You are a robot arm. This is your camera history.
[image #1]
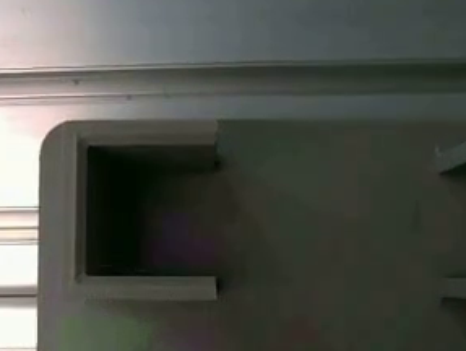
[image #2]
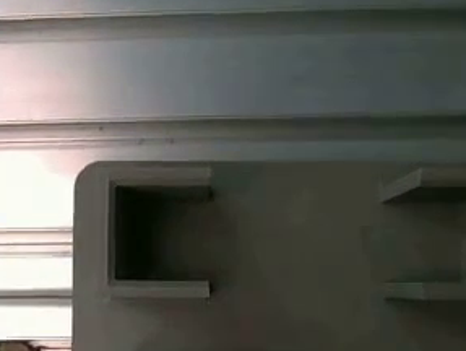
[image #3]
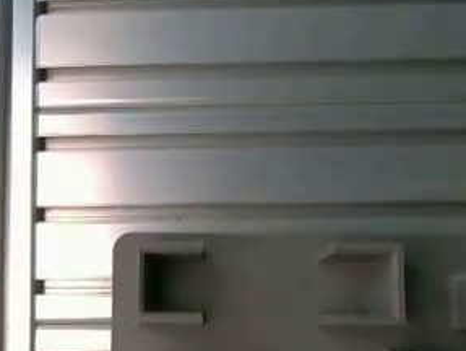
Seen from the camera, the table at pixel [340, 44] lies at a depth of 375 millimeters.
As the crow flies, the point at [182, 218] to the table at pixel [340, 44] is 131 millimeters.
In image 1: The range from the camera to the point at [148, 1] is 188 millimeters.
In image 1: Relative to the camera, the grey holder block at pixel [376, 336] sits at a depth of 172 millimeters.
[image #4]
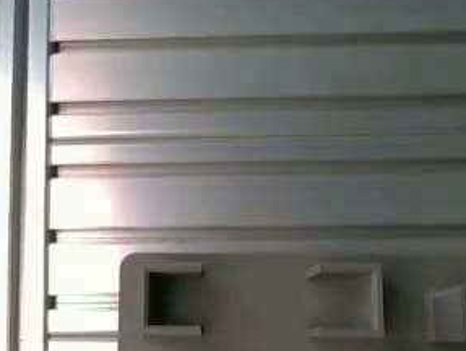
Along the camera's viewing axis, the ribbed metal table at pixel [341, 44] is 416 millimeters out.
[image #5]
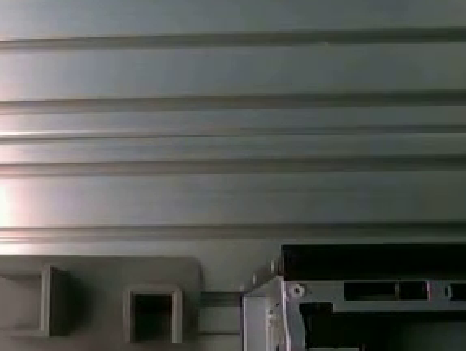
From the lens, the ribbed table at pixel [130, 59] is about 404 millimeters away.
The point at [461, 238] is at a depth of 391 millimeters.
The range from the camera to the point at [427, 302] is 211 millimeters.
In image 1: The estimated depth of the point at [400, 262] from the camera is 175 millimeters.
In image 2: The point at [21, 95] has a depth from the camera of 236 millimeters.
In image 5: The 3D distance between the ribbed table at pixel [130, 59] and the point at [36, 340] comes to 181 millimeters.
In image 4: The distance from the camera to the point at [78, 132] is 393 millimeters.
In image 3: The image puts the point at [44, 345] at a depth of 332 millimeters.
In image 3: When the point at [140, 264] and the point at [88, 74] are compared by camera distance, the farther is the point at [88, 74].
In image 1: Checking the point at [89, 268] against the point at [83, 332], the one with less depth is the point at [89, 268].
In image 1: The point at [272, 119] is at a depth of 187 millimeters.
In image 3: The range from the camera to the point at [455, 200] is 360 millimeters.
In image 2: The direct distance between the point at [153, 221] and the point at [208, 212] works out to 20 millimeters.
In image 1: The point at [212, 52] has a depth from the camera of 188 millimeters.
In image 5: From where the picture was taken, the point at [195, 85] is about 403 millimeters away.
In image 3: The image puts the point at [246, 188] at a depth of 355 millimeters.
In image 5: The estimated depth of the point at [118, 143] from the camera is 392 millimeters.
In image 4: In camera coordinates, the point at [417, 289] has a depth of 376 millimeters.
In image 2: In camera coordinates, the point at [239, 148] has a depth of 240 millimeters.
